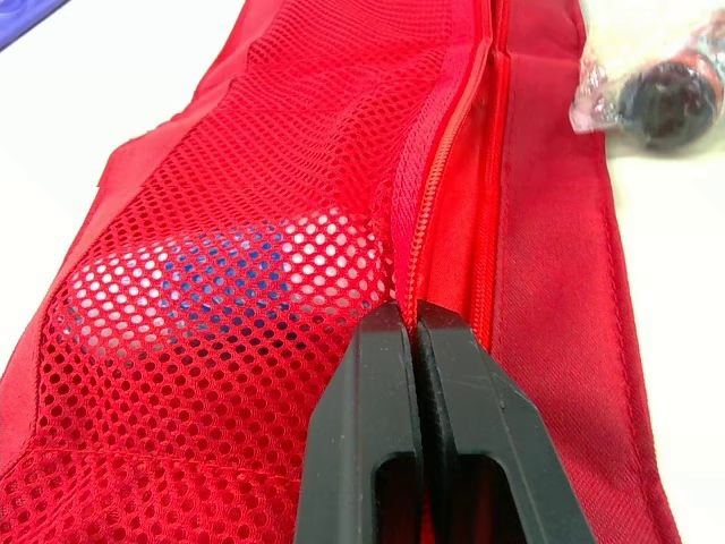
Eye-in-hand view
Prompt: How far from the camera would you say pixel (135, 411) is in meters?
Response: 0.105

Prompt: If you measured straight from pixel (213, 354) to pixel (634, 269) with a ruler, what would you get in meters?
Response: 0.109

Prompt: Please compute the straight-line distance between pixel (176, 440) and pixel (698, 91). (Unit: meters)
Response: 0.169

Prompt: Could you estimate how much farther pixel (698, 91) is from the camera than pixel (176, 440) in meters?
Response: 0.026

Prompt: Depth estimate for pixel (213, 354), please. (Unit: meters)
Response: 0.109

